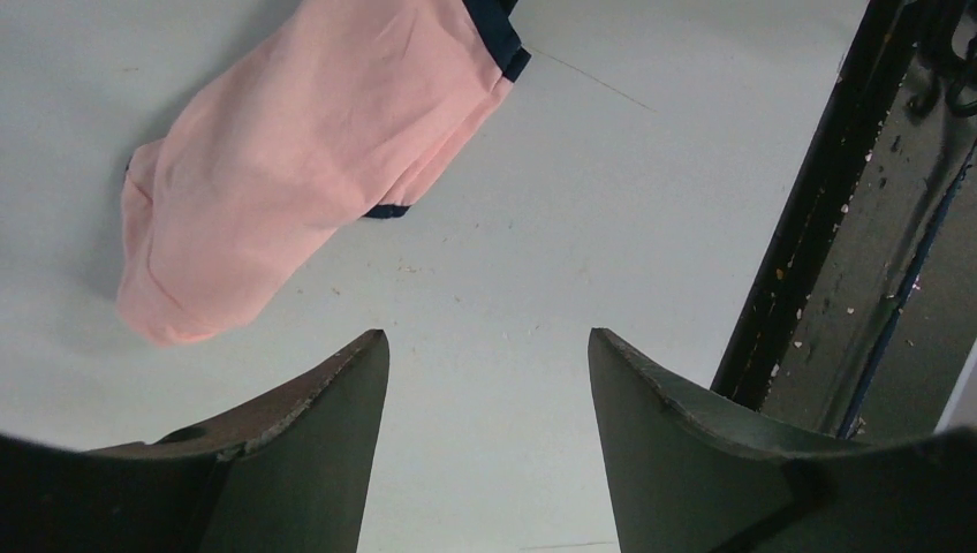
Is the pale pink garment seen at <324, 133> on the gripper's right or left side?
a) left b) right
a) left
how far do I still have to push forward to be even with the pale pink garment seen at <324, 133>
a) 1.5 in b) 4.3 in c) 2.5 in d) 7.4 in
b) 4.3 in
